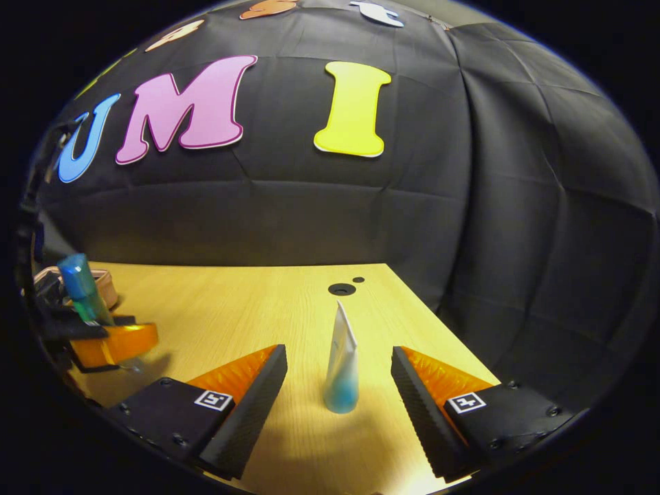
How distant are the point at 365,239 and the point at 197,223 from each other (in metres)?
0.416

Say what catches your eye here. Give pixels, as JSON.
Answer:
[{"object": "tube", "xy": [341, 364]}]

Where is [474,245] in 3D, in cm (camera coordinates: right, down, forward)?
(39.9, -1.0, 52.2)

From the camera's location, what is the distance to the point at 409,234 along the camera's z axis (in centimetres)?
55.5

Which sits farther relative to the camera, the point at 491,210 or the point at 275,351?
the point at 491,210

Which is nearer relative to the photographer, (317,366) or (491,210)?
(317,366)

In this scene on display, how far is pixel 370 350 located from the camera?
0.255 m

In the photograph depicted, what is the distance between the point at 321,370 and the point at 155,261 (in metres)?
0.576

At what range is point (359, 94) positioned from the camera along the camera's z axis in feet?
1.283

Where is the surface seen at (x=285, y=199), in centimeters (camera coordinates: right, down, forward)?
(-9.8, -11.9, 46.9)

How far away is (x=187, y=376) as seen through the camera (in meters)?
0.180

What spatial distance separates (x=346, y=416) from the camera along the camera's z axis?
15.3cm

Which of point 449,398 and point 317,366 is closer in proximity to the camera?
point 449,398

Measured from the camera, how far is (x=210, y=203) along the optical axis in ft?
1.443

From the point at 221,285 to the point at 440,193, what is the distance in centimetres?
59.2

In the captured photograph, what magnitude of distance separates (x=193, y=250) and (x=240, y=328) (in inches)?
12.52

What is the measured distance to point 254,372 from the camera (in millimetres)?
101

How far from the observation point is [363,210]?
509mm
